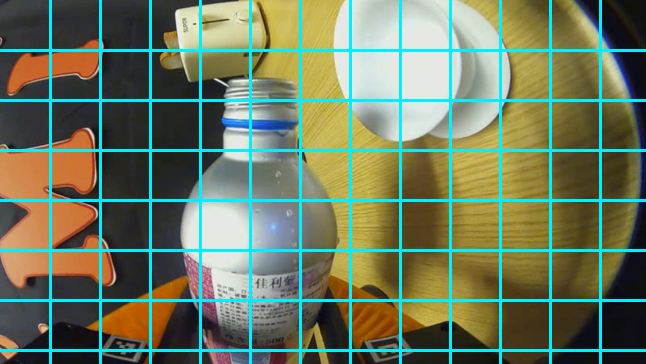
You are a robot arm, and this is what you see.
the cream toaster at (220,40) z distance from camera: 29.6cm
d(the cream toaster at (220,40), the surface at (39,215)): 55.7cm
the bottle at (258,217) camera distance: 7.5cm
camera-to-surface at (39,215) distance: 28.4cm
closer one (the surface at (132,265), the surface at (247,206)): the surface at (247,206)
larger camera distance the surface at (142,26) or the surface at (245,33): the surface at (142,26)
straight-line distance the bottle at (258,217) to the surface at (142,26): 70.0cm
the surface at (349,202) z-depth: 25.5cm
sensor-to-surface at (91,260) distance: 36.0cm
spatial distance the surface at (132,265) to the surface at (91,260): 10.7cm
